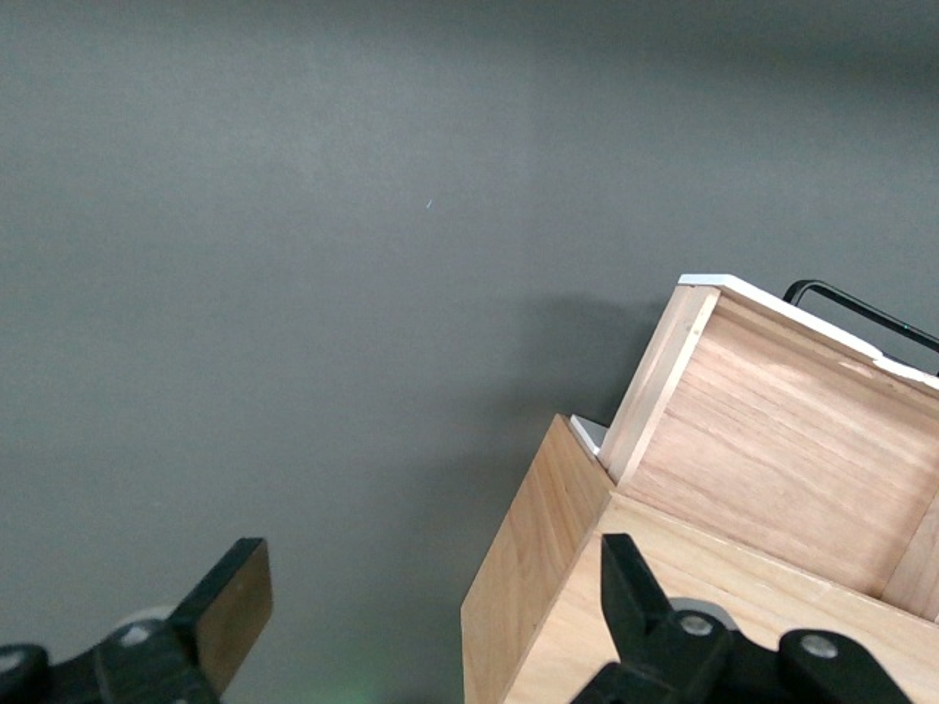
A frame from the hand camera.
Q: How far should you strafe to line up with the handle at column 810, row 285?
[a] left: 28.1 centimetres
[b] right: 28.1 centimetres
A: [b]
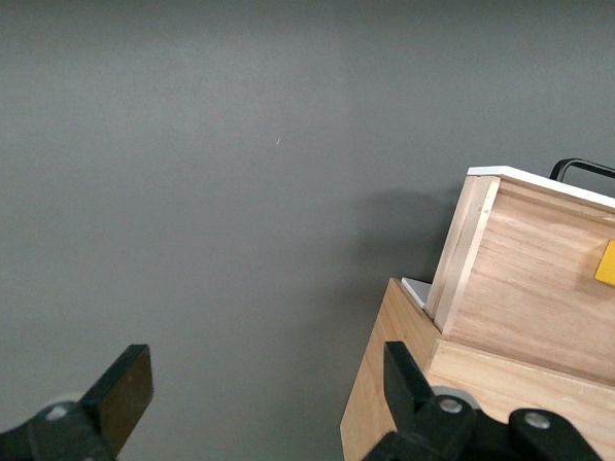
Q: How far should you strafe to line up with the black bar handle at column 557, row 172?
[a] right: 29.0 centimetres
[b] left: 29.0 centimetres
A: [a]
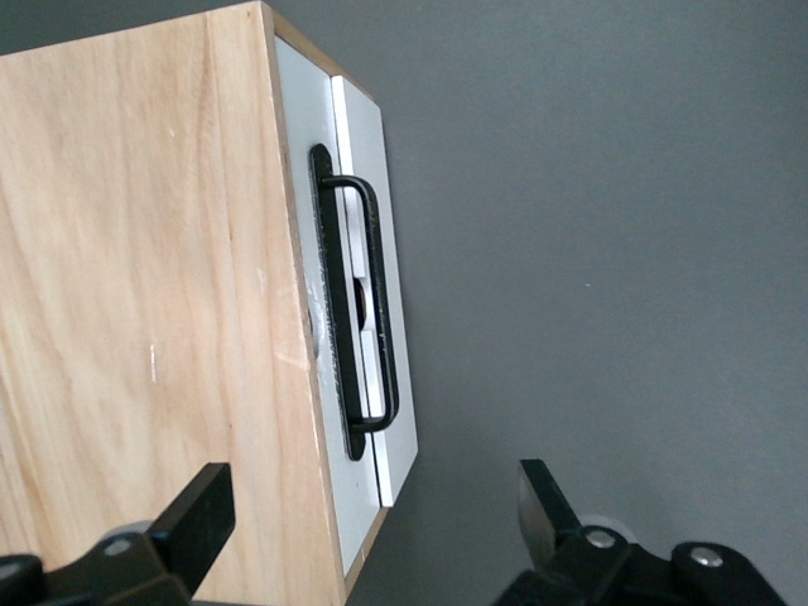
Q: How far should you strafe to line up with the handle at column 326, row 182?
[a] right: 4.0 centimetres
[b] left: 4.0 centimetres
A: [b]
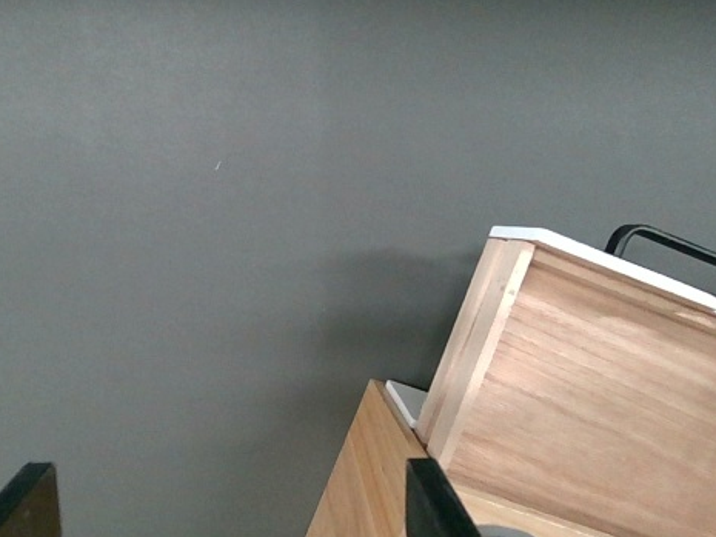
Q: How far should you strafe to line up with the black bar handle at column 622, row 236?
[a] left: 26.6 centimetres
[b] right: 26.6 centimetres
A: [b]
